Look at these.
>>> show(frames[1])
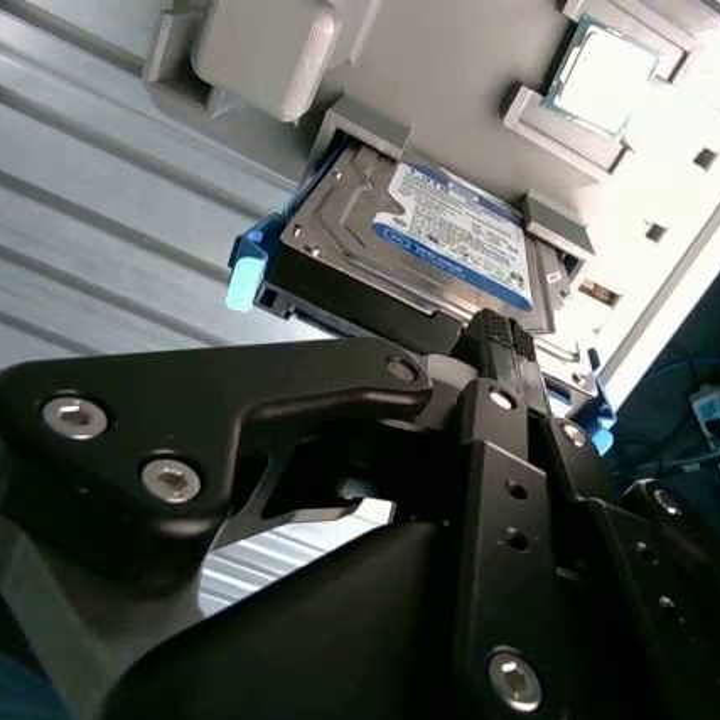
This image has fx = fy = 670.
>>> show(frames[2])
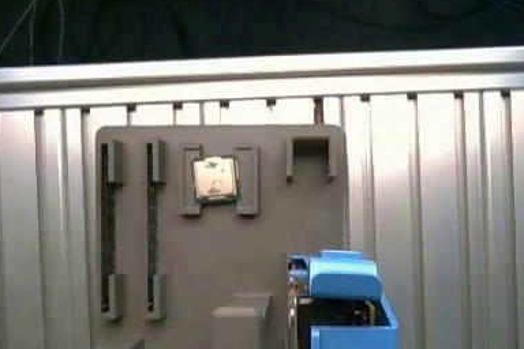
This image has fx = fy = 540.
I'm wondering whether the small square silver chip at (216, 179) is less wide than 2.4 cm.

Nope

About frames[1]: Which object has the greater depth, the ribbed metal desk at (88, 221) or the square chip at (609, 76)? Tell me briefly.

It would be the ribbed metal desk.

